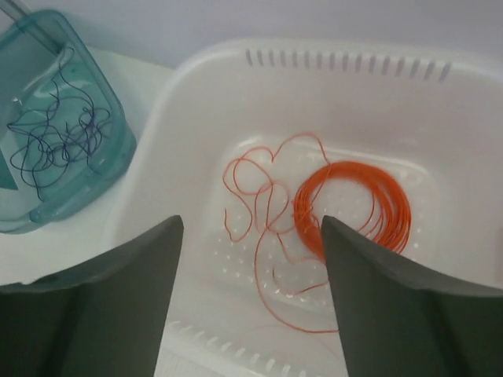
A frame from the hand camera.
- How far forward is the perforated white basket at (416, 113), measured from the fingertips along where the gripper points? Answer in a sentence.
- The forward distance from the fingertips along the gripper's axis to the perforated white basket at (416, 113) is 17 centimetres.
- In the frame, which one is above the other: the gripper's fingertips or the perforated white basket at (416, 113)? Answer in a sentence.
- The perforated white basket at (416, 113) appears above the gripper's fingertips in the frame.
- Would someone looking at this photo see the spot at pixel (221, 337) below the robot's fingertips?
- Yes.
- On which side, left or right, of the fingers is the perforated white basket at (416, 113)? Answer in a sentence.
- To bring the tool in line with the perforated white basket at (416, 113), nudge it right.
